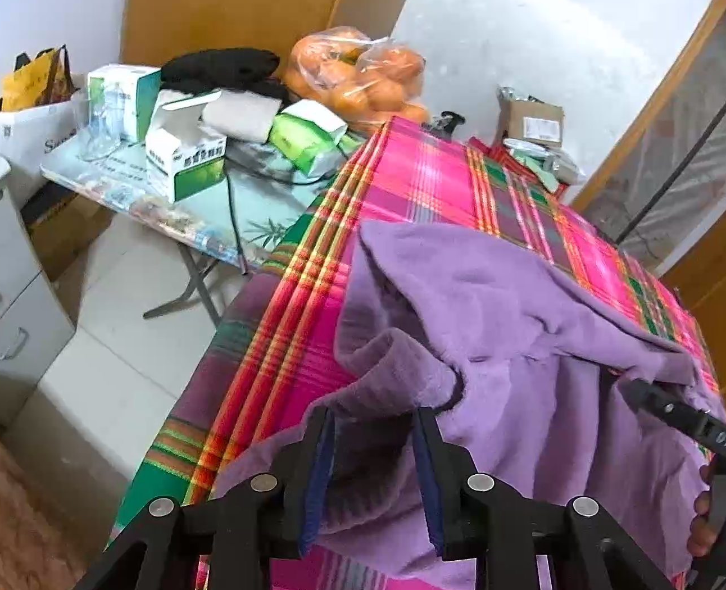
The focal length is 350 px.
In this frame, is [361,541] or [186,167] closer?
[361,541]

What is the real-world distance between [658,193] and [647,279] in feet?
4.230

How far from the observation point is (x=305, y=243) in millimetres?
241

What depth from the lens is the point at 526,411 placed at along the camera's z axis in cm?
19.0

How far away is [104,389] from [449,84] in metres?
1.516

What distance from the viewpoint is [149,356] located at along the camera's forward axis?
32.03 inches

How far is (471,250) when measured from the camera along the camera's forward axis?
0.796 feet

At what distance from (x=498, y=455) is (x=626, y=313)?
1.069 ft

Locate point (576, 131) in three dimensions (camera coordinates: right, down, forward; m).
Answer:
(0.796, -0.646, 1.034)

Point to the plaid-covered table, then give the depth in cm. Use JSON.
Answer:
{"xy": [424, 181], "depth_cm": 35.6}

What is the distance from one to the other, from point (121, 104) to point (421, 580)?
2.229 ft

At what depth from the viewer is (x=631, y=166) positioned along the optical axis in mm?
1186

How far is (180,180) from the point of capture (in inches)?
14.91

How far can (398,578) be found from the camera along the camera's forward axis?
11.9cm

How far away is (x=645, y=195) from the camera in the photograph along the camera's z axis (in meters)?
1.236

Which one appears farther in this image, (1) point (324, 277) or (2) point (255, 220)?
(2) point (255, 220)

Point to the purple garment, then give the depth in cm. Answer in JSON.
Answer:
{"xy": [536, 345], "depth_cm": 21.7}

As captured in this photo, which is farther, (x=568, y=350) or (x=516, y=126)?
(x=516, y=126)

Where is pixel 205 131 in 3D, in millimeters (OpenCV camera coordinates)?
(-206, -218, 385)
